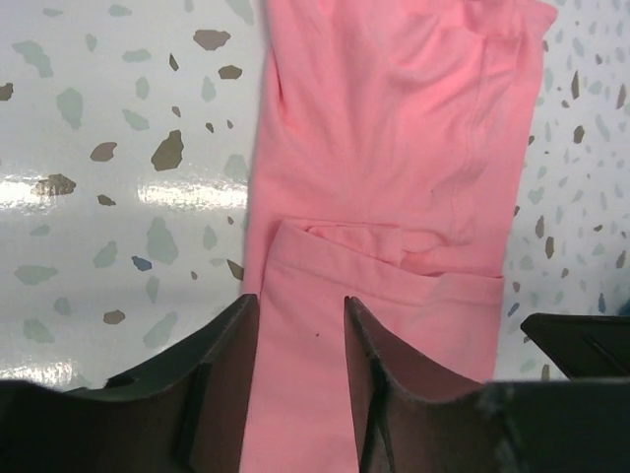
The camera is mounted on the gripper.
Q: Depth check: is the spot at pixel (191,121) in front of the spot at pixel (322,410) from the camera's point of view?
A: yep
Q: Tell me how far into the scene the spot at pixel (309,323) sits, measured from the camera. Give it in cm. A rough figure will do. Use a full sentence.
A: The distance from the camera to the spot at pixel (309,323) is 25 centimetres.
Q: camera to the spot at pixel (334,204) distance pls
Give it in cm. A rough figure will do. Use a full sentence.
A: Measured from the camera, the spot at pixel (334,204) is 26 centimetres away.
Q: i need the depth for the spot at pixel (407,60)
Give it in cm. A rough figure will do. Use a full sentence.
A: Along the camera's viewing axis, the spot at pixel (407,60) is 28 centimetres out.
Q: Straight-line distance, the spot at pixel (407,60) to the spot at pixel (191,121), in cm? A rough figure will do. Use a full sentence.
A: The 3D distance between the spot at pixel (407,60) and the spot at pixel (191,121) comes to 16 centimetres.
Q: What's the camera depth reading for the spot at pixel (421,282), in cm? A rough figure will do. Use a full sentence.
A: The estimated depth of the spot at pixel (421,282) from the camera is 28 centimetres.
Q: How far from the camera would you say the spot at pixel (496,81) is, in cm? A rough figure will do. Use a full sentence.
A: The camera is separated from the spot at pixel (496,81) by 31 centimetres.
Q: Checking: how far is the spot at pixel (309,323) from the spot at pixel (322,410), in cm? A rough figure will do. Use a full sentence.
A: The estimated distance from the spot at pixel (322,410) to the spot at pixel (309,323) is 6 centimetres.
